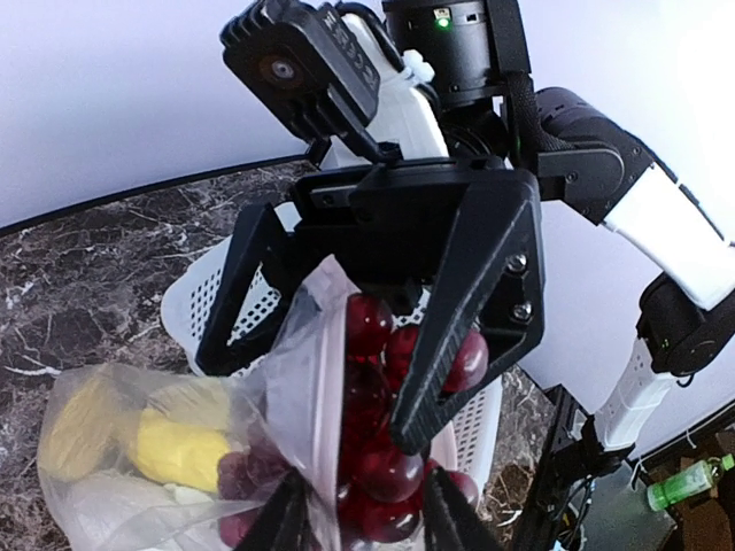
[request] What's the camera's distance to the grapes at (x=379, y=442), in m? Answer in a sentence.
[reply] The range from the camera to the grapes at (x=379, y=442) is 0.100 meters.
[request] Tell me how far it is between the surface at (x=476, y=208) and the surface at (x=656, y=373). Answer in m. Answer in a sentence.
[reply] The distance of the surface at (x=476, y=208) from the surface at (x=656, y=373) is about 0.363 meters.
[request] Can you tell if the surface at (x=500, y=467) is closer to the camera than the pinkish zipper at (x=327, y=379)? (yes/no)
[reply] No.
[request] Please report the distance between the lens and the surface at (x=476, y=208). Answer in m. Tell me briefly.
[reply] The camera depth at the surface at (x=476, y=208) is 0.112 meters.
